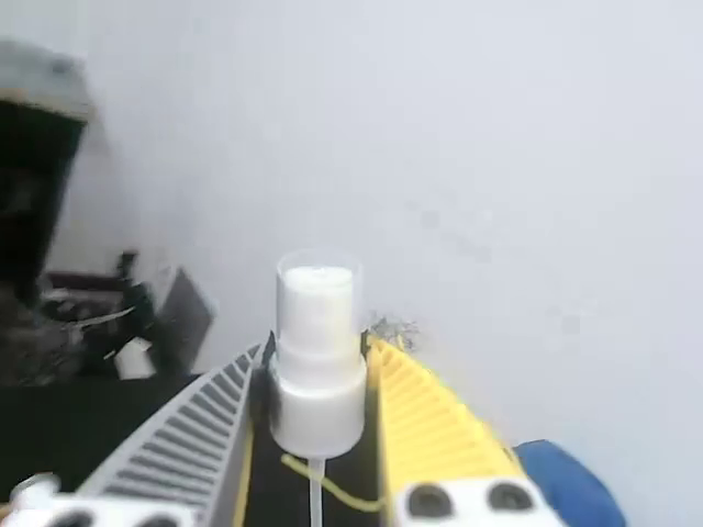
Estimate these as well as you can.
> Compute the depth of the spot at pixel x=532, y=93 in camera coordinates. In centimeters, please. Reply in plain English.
Along the camera's viewing axis, the spot at pixel x=532, y=93 is 37.9 centimetres out.
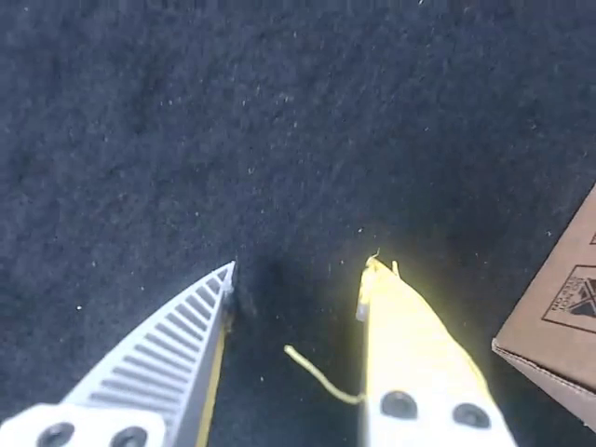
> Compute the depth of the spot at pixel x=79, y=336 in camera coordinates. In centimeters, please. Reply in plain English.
Along the camera's viewing axis, the spot at pixel x=79, y=336 is 13.1 centimetres out.
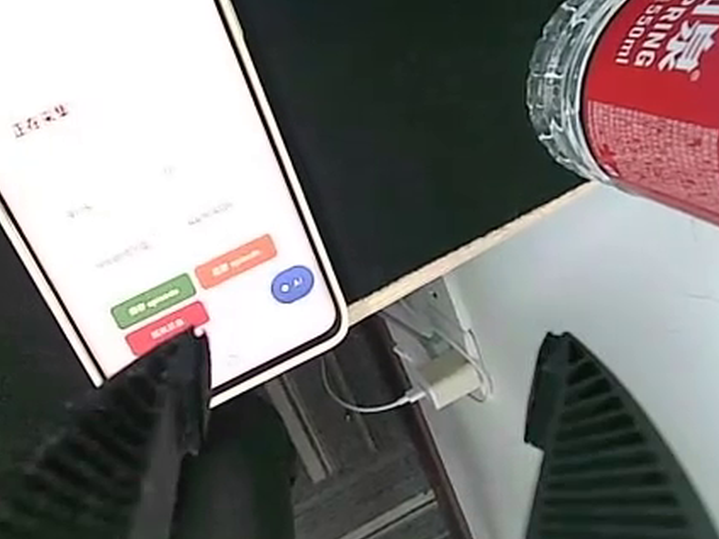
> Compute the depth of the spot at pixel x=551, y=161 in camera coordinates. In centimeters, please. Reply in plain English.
Along the camera's viewing axis, the spot at pixel x=551, y=161 is 26.3 centimetres out.
